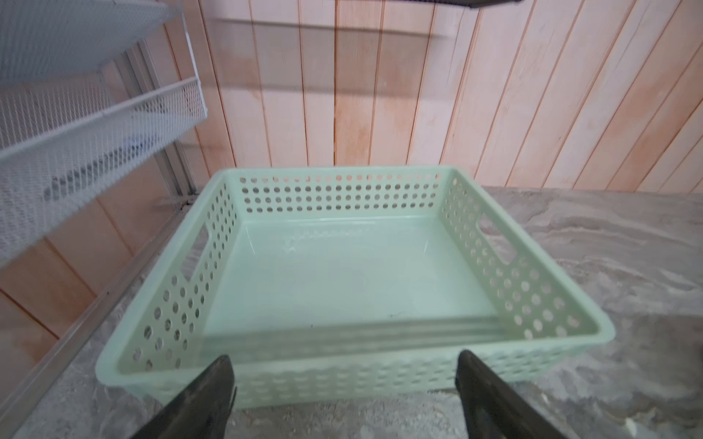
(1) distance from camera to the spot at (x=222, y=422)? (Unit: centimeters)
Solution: Around 8.5 centimetres.
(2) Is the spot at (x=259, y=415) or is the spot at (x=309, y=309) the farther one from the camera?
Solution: The spot at (x=309, y=309) is further.
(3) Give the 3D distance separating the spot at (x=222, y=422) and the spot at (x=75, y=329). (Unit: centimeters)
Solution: Looks like 31.6 centimetres.
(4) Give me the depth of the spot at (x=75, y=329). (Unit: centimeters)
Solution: Somewhere near 26.9 centimetres.
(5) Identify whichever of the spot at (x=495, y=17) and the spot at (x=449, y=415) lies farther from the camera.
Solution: the spot at (x=495, y=17)
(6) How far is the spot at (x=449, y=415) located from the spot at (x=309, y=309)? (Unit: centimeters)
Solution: Around 15.1 centimetres, point to point.
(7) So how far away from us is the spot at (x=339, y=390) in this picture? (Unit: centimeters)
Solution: The spot at (x=339, y=390) sits about 18.6 centimetres away.
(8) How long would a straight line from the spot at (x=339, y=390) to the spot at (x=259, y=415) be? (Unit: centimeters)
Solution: My estimate is 6.9 centimetres.
